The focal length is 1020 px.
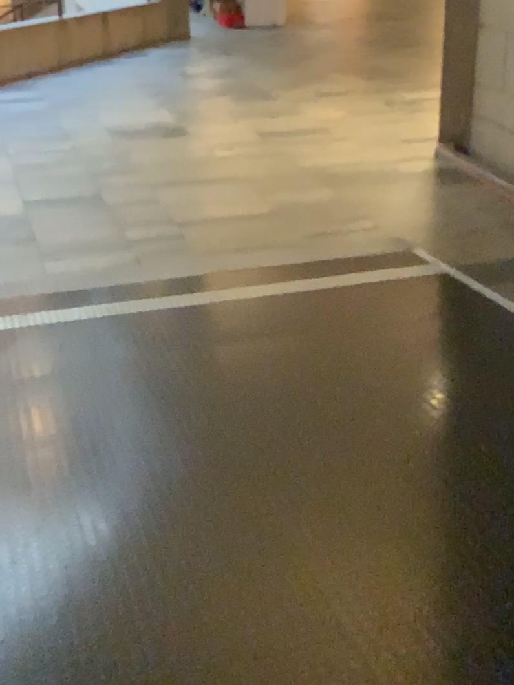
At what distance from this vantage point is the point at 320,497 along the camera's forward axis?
2.87 m

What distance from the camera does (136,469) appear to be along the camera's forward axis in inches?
120

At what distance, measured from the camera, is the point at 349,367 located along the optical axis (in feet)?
12.2

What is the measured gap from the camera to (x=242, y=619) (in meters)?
2.38

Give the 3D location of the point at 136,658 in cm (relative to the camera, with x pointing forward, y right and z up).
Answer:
(227, -26, -68)

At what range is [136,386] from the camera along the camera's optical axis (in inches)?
142

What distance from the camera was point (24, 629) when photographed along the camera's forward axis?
2.38m

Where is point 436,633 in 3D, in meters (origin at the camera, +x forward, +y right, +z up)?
(2.29, 0.40, -0.64)

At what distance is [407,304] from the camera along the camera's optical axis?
4.34 meters

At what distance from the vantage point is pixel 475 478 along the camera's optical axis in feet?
9.61

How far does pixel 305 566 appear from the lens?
2.56 metres

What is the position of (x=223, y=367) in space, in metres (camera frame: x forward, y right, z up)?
(3.76, -0.12, -0.09)
